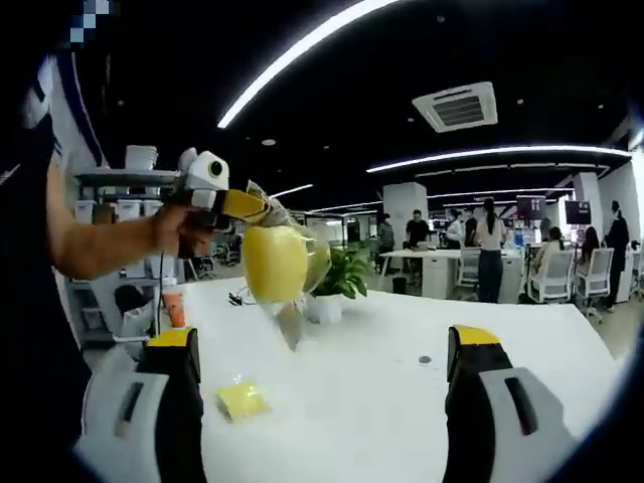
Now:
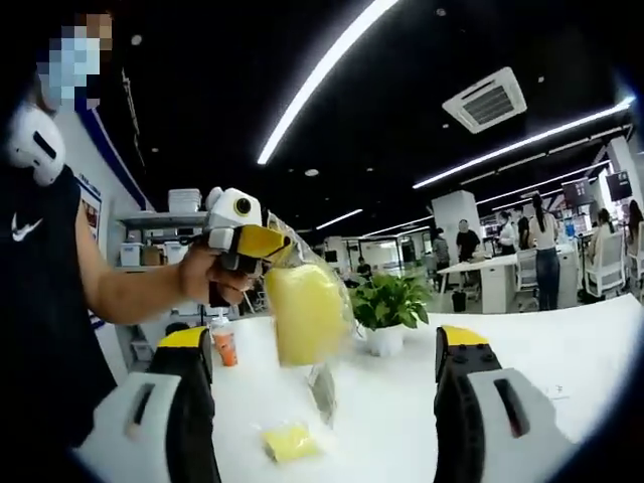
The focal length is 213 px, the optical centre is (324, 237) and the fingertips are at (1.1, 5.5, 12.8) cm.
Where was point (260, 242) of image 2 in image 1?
[241, 205]
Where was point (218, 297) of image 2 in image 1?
[189, 250]
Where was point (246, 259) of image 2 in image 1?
[223, 218]
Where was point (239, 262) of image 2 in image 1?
[217, 220]
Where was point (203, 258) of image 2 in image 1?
[177, 214]
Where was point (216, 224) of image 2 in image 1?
[196, 185]
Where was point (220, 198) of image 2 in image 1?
[197, 160]
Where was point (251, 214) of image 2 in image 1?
[221, 177]
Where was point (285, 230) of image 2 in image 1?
[264, 198]
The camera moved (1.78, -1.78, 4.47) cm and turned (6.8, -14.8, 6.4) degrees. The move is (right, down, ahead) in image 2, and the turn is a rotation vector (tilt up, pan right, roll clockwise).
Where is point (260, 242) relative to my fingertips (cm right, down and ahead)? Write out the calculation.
In image 1: (241, 205)
Lens distortion: too large to triangulate
Estimated depth ≈ 17.2 cm
Right of the camera ≈ -5.4 cm
Down from the camera ≈ 0.4 cm
Offset = (right, down, depth) - fingertips = (-5.4, 0.4, 17.2) - (1.1, 5.5, 12.8) = (-6.5, -5.1, 4.4) cm
Would the fingertips close on that exact spot? no
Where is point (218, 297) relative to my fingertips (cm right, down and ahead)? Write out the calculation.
In image 1: (189, 250)
Lens distortion: too large to triangulate
Estimated depth ≈ 25.4 cm
Right of the camera ≈ -14.3 cm
Down from the camera ≈ 8.1 cm
Offset = (right, down, depth) - fingertips = (-14.3, 8.1, 25.4) - (1.1, 5.5, 12.8) = (-15.4, 2.6, 12.6) cm
Would the fingertips close on that exact spot? no
